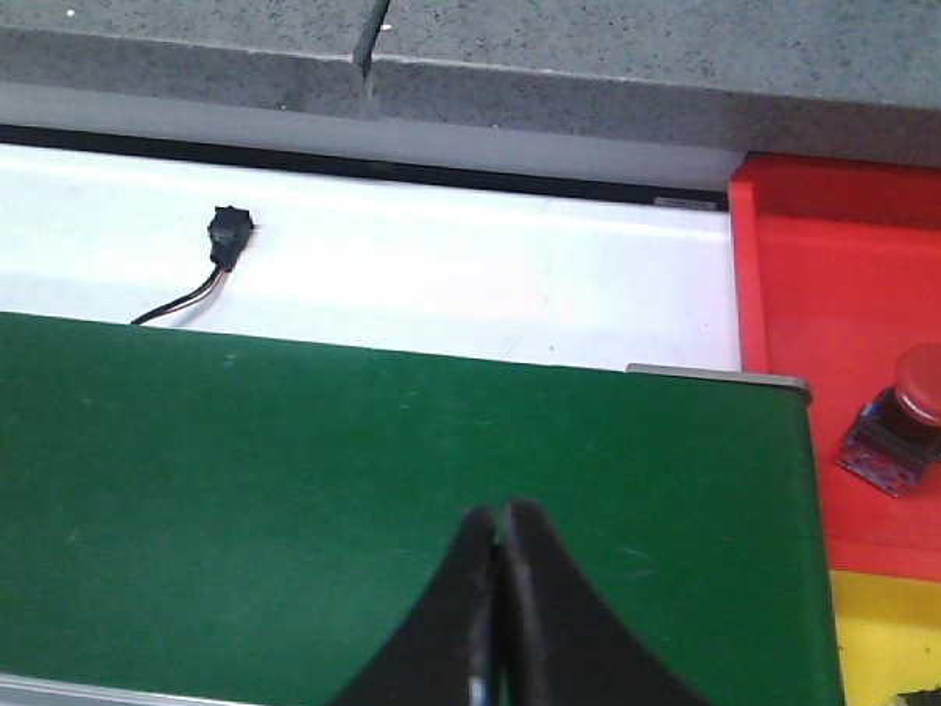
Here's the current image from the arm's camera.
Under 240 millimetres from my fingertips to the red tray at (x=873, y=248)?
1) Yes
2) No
2

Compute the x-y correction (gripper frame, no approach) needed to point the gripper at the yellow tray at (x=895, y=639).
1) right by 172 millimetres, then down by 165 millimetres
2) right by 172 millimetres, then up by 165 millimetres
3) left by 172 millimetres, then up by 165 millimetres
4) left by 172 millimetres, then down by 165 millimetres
1

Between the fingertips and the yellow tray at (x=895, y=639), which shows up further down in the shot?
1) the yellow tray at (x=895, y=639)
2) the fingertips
1

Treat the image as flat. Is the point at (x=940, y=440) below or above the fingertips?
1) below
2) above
2

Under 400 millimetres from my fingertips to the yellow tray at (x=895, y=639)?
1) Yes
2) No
1

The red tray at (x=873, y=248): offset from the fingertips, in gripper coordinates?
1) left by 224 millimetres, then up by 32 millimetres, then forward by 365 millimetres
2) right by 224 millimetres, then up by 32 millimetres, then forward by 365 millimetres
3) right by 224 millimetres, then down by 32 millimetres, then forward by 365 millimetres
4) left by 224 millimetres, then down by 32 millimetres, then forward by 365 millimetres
3

